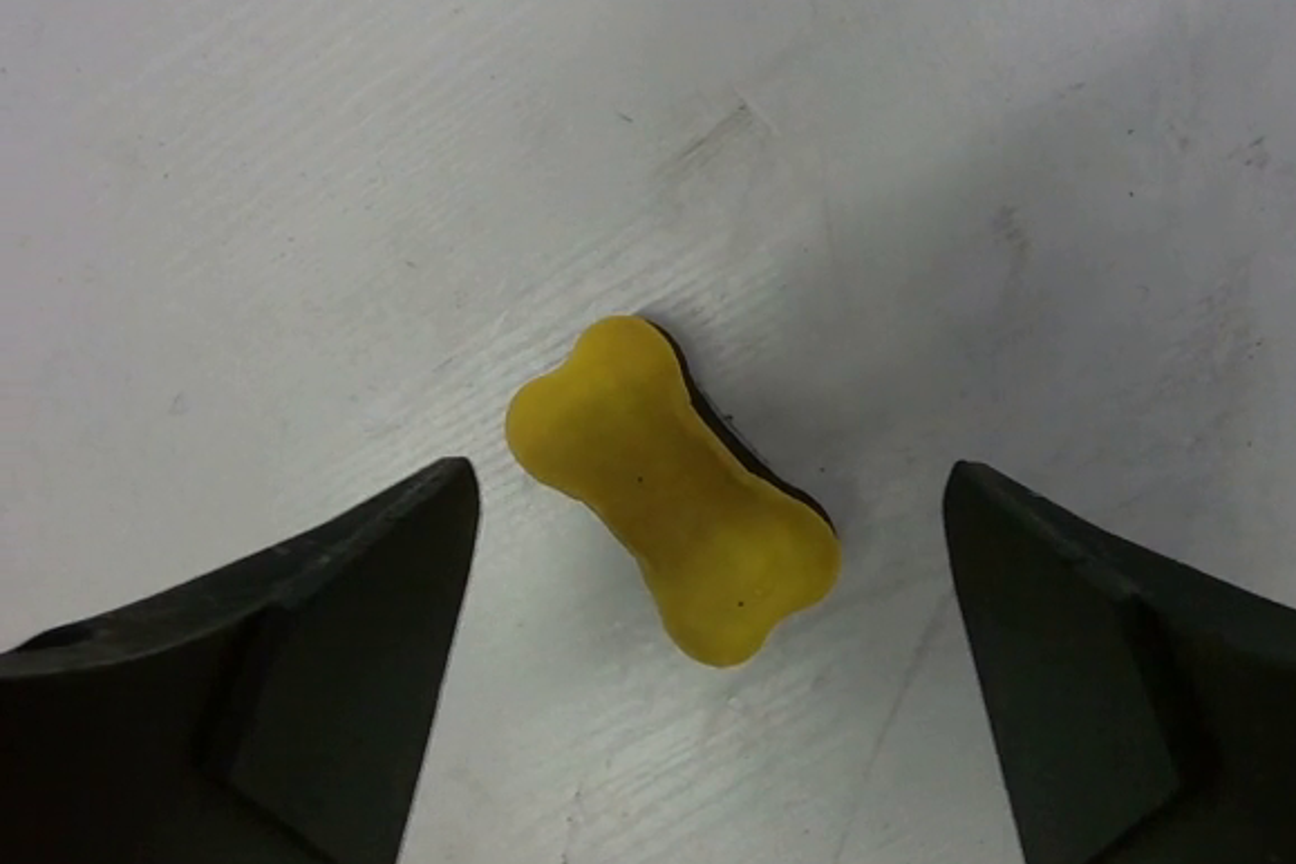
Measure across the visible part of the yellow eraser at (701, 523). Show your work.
True span ≈ 6.7 cm
Endpoints: (563, 366), (783, 616)
Span in pixels = sqrt((783 - 563)^2 + (616 - 366)^2) = 333 px
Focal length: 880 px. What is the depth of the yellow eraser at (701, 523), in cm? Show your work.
Distance = focal length * true span / span in pixels = 880 * 6.7 / 333 = 17.7 cm
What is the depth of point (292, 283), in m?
0.202
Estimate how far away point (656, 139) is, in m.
0.191
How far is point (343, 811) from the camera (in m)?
0.097
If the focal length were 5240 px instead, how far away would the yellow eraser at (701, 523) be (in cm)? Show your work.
Distance = focal length * true span / span in pixels = 5240 * 6.7 / 333 = 105.4 cm
